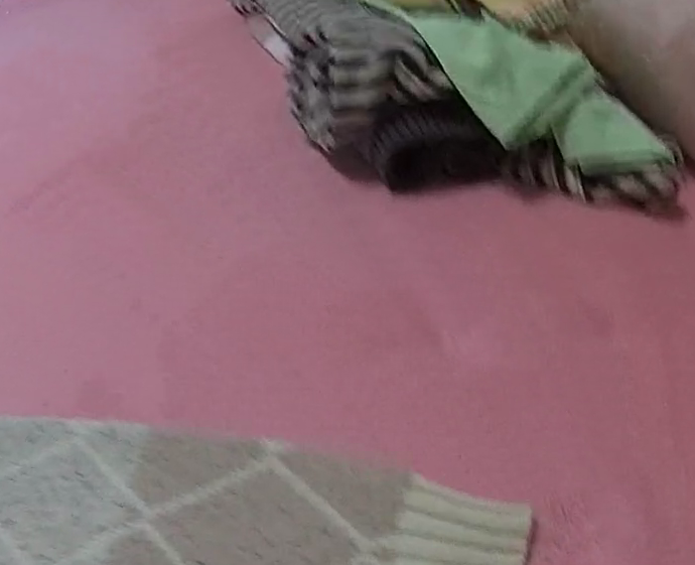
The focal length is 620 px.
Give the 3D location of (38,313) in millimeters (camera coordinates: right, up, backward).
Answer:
(-214, -8, -395)

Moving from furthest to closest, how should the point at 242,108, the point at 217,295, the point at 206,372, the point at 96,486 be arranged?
the point at 242,108 → the point at 217,295 → the point at 206,372 → the point at 96,486

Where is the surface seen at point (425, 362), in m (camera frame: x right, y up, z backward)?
(0.043, -0.044, -0.341)

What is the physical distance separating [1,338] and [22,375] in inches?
1.81

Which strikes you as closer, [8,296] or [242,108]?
[8,296]

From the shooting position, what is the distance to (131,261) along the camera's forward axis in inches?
16.72

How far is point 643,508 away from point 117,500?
267 mm

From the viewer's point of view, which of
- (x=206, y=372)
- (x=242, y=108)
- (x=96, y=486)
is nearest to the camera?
(x=96, y=486)

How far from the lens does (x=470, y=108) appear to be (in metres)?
0.42

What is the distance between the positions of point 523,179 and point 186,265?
255mm

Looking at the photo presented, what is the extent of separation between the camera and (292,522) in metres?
0.27

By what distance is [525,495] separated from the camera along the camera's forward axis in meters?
0.28

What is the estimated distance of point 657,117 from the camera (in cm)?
44.1

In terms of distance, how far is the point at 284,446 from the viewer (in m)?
0.30

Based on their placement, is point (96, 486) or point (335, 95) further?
point (335, 95)

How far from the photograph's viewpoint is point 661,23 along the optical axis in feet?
1.26

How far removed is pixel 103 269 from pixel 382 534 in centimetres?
28.1

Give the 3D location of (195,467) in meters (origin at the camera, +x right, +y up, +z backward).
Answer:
(-0.078, -0.089, -0.294)

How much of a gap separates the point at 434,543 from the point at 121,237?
32.3 cm

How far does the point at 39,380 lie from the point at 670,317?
0.40 metres

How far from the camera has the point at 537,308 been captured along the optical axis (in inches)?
14.44

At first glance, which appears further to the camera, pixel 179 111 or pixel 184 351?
pixel 179 111

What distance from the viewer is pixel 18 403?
34.1 centimetres
